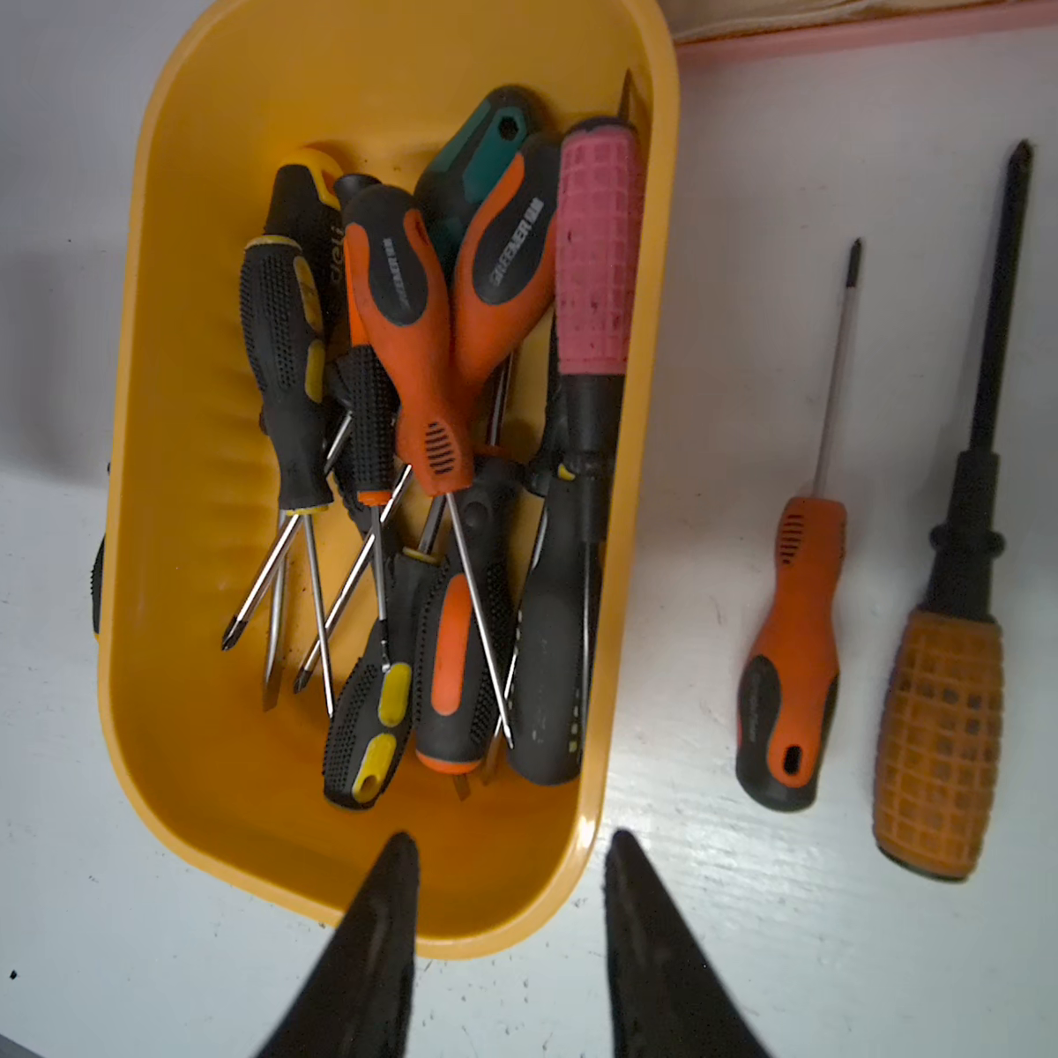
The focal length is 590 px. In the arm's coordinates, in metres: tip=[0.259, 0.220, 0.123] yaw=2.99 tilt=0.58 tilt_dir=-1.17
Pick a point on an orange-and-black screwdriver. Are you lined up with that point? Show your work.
Orange-and-black screwdriver: at (938, 743)
Where the gripper would land: (572, 755)
Offset right in the image ≈ 0.087 m
Offset up in the image ≈ 0.000 m
Image right, in the arm's axes = (cos(yaw), sin(yaw)) = (cos(2.99), sin(2.99)) = (-0.989, 0.151)
Image up, in the arm's axes = (-sin(yaw), cos(yaw)) = (-0.151, -0.989)
Move = offset right × image right + offset up × image up = 0.087 × (-0.989, 0.151) + 0.000 × (-0.151, -0.989) = (-0.086, 0.013) m
New position = tip + move = (0.259, 0.220) + (-0.086, 0.013) = (0.173, 0.233) m
Length of the move = √((-0.086)² + 0.013²) = 0.087 m
Lined up (within 0.02 m)? 0.087 ≥ 0.02, so no
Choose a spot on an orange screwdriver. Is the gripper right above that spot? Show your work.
Orange screwdriver: at (786, 692)
Where the gripper would land: (572, 755)
Offset right in the image ≈ 0.051 m
Offset up in the image ≈ 0.010 m
Image right, in the arm's axes = (cos(yaw), sin(yaw)) = (cos(2.99), sin(2.99)) = (-0.989, 0.151)
Image up, in the arm's axes = (-sin(yaw), cos(yaw)) = (-0.151, -0.989)
Move = offset right × image right + offset up × image up = 0.051 × (-0.989, 0.151) + 0.010 × (-0.151, -0.989) = (-0.052, -0.002) m
New position = tip + move = (0.259, 0.220) + (-0.052, -0.002) = (0.207, 0.218) m
Length of the move = √((-0.052)² + (-0.002)²) = 0.052 m
Lined up (within 0.02 m)? 0.052 ≥ 0.02, so no
